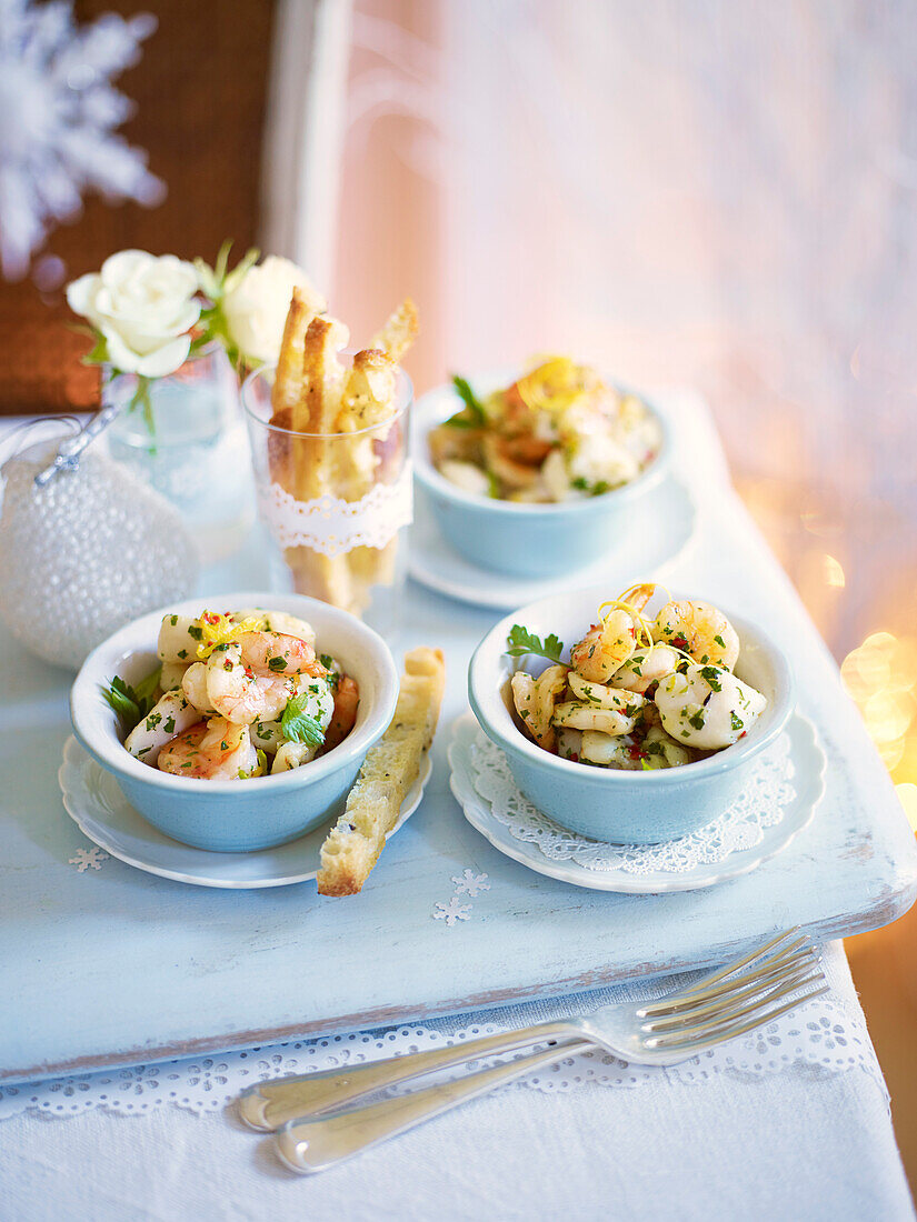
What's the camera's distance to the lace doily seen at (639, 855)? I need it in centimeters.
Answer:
53.4 centimeters
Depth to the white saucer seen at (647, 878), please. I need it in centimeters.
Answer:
52.5 centimeters
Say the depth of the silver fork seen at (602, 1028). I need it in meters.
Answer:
0.502 meters
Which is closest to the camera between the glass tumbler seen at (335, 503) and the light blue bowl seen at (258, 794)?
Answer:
the light blue bowl
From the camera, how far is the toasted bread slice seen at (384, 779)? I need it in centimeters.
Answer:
54.7 centimeters
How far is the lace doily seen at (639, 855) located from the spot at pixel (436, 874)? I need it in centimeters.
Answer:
7.0 centimeters
